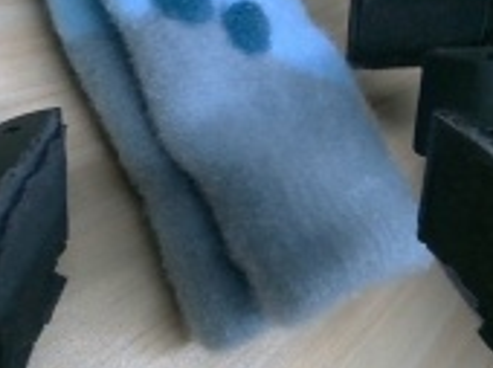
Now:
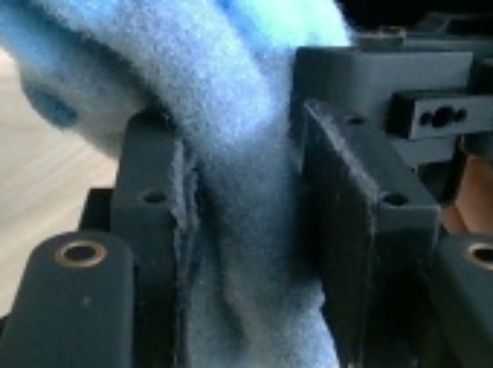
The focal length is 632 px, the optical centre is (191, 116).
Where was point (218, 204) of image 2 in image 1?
moved
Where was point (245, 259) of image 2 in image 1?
moved
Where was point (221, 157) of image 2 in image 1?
moved
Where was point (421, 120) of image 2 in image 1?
moved
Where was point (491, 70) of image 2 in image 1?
moved
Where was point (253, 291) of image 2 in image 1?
moved
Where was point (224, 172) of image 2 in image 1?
moved
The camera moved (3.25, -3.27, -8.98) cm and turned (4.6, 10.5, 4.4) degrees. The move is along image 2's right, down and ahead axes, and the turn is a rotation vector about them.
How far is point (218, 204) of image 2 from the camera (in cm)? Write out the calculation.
Match in image 1: it moved, so can't triangulate
Depth ≈ 9.2 cm
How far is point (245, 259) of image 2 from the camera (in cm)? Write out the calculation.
Match in image 1: it moved, so can't triangulate
Depth ≈ 9.2 cm
